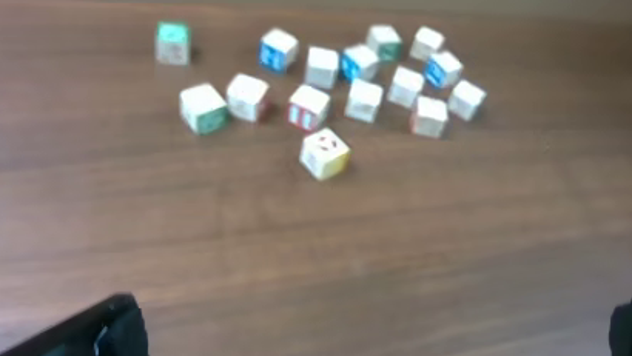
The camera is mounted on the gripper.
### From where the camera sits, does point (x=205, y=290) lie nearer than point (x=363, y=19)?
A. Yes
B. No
A

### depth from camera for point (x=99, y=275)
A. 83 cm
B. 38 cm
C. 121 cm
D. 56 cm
B

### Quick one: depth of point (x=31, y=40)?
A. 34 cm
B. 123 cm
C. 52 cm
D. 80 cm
C

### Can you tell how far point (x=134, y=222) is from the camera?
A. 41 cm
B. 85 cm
A

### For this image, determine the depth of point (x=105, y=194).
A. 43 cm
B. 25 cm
A

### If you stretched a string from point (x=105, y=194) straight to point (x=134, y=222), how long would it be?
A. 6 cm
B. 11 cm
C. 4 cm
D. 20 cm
C

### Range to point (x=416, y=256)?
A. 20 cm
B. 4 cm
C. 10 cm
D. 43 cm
D

